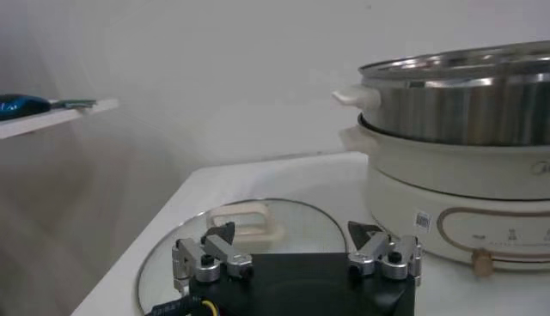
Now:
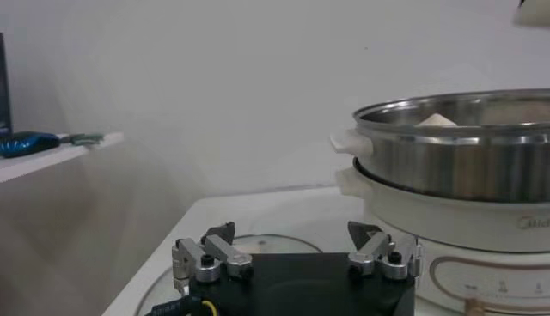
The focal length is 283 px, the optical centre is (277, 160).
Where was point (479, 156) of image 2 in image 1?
[494, 98]
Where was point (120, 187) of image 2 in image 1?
[117, 158]
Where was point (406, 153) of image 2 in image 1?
[416, 100]
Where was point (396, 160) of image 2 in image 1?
[405, 109]
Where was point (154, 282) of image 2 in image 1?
[155, 245]
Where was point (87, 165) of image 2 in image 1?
[81, 135]
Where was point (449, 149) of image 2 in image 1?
[461, 92]
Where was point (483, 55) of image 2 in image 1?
[492, 13]
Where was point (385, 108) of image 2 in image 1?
[392, 66]
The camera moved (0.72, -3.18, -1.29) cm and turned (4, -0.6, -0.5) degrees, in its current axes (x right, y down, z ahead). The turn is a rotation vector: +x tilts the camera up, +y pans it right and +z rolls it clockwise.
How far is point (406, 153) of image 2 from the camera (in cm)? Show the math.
In image 1: (416, 100)
Lens distortion: small
Without the rotation = (416, 100) rotated by (-4, 0.6, 0.5) degrees = (418, 121)
Disparity in y = 121 - 153 = -32 px
Pixels from centre = 121 - 160 = -39 px
Depth = (focal length * move down - pixels from centre * move ahead) / disparity = (283 * (-3.18) - (-39) * (-1.29)) / (-32) = (-899.94 - 50.31) / (-32) = -950.25 / (-32) = 29.7 cm
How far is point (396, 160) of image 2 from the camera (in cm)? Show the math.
In image 1: (405, 109)
Lens distortion: small
Without the rotation = (405, 109) rotated by (-4, 0.6, 0.5) degrees = (408, 130)
Disparity in y = 130 - 160 = -30 px
Pixels from centre = 130 - 160 = -30 px
Depth = (focal length * move down - pixels from centre * move ahead) / disparity = (283 * (-3.18) - (-30) * (-1.29)) / (-30) = (-899.94 - 38.7) / (-30) = -938.64 / (-30) = 31.3 cm
